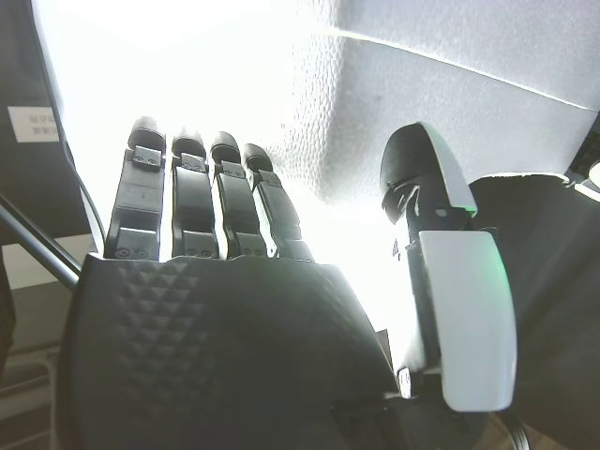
Let me know whether the spot at (577, 359) is farther from the camera than 2000 millimetres. Answer: No
Checking: how far is the spot at (540, 344) from my camera right now, in millimeters? Answer: Approximately 892 millimetres
How much farther into the scene does the spot at (563, 250) lie than the spot at (23, 239), in millimeters? Answer: Approximately 413 millimetres
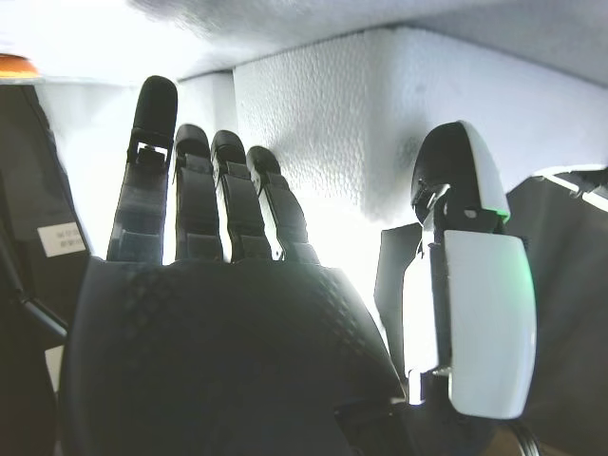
Let me know whether the spot at (561, 257) is farther from the camera than 1900 millimetres. Answer: No
Checking: how far is the spot at (576, 332) from my camera right now, in millimeters? Answer: Approximately 873 millimetres
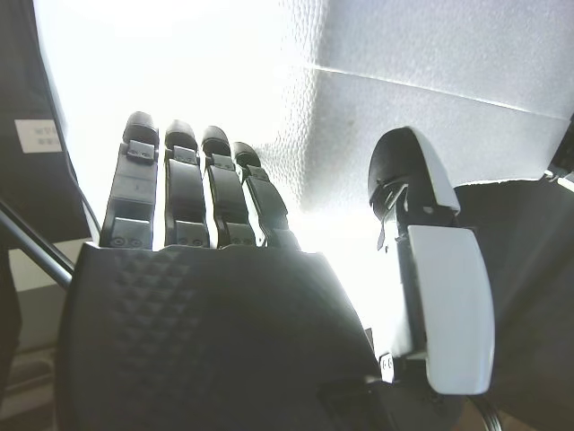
Let me know whether the spot at (543, 204) is farther from the camera than 2000 millimetres. Answer: No
Checking: how far is the spot at (39, 259) from my camera right now, in millimeters? Answer: Approximately 374 millimetres
